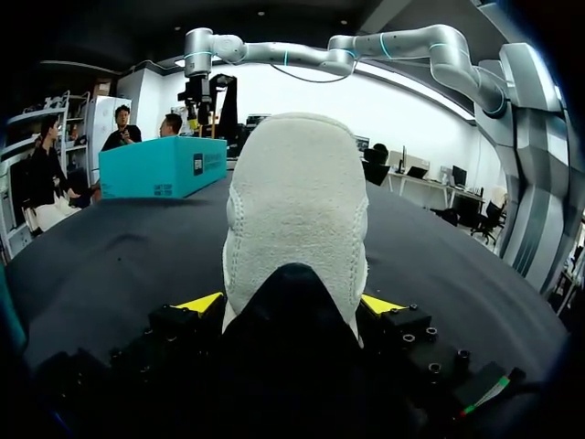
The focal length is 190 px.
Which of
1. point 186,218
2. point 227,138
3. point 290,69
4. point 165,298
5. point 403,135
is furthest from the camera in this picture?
point 403,135

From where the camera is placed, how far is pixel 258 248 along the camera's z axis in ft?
0.24

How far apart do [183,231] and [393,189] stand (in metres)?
3.50

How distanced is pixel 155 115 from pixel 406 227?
4060 millimetres

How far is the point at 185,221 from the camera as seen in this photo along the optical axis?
0.873ft

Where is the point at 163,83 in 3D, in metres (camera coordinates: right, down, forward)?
(-2.487, -2.731, 2.366)

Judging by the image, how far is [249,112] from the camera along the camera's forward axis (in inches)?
108.22

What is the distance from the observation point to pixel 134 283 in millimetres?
126

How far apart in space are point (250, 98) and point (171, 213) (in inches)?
124.47

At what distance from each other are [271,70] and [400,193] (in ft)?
9.90

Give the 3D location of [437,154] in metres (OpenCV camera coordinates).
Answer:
(3.045, -1.456, 2.970)

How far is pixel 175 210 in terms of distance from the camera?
305 millimetres

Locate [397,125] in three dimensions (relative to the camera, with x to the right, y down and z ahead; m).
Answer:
(1.936, -1.794, 2.805)

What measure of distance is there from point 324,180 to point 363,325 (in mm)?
73

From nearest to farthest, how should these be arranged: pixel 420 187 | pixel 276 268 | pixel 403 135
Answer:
pixel 276 268 → pixel 403 135 → pixel 420 187

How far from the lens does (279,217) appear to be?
73 mm

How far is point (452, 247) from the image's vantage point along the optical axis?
24.3cm

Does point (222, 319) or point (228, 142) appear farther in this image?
point (228, 142)

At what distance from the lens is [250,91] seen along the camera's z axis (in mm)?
2598

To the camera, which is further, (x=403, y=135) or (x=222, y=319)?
(x=403, y=135)

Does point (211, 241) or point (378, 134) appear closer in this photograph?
point (211, 241)

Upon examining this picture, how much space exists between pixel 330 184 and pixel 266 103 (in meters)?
3.30

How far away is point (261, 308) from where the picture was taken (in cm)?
6.8
